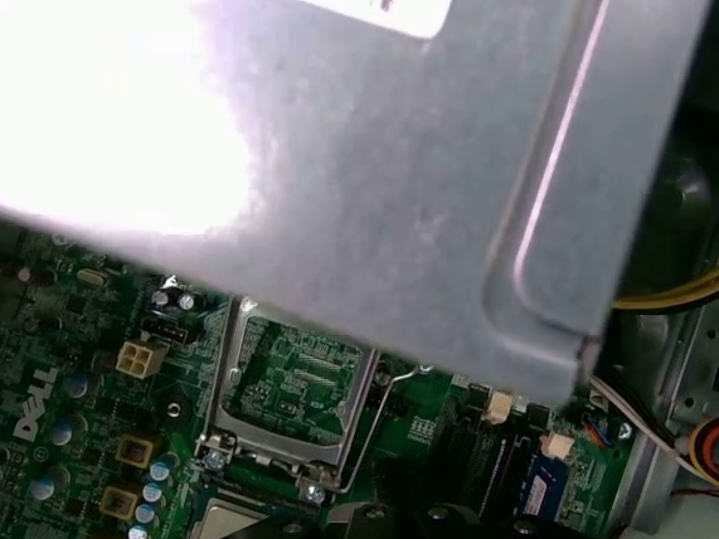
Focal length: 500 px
Input: Taking the big grey box at (345, 160) as the closer one, how much farther is the surface at (63, 521)?
Output: The surface at (63, 521) sits 13.9 centimetres further back.
Input: Next: depth of the surface at (88, 360) minus depth of the surface at (630, 174).
Output: Around 14.2 centimetres deeper.
Input: Q: distance between the big grey box at (345, 160) and the surface at (88, 360)?
Output: Around 17.4 centimetres.
Input: depth of the surface at (145, 504)
Output: I'd estimate 16.4 centimetres.
Input: Let me know the depth of the surface at (540, 446).
Output: Depth: 15.6 centimetres.
Input: Distance of the surface at (27, 253) from the lens?
Output: About 17.4 centimetres from the camera.
Input: I'd like the distance from the camera to the surface at (368, 30).
Output: It's roughly 3.2 centimetres from the lens.
